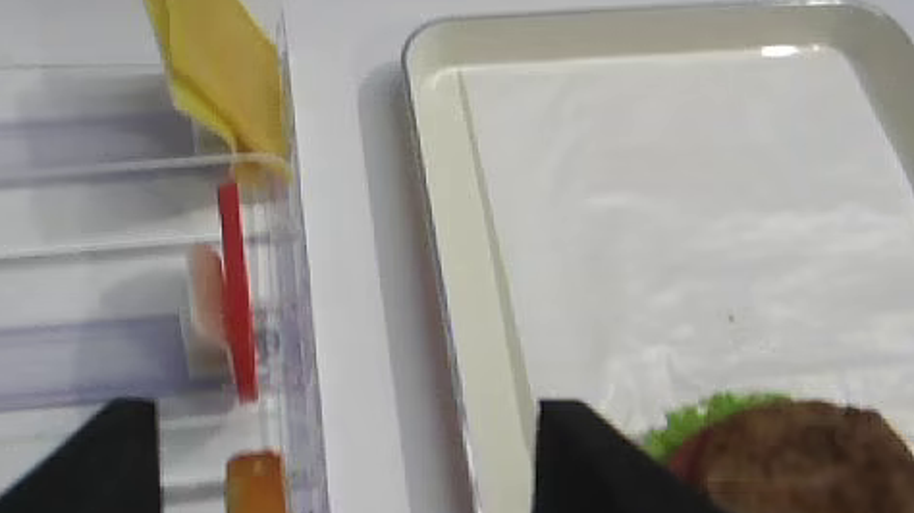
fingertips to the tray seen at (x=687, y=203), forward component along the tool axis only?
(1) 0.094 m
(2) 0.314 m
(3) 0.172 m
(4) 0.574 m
2
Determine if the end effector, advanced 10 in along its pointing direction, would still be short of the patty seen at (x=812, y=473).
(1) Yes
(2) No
2
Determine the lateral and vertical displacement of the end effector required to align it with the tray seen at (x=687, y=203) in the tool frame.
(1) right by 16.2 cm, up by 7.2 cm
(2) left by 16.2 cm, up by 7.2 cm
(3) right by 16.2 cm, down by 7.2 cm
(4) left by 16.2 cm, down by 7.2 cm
3
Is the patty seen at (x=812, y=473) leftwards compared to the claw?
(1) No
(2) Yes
1
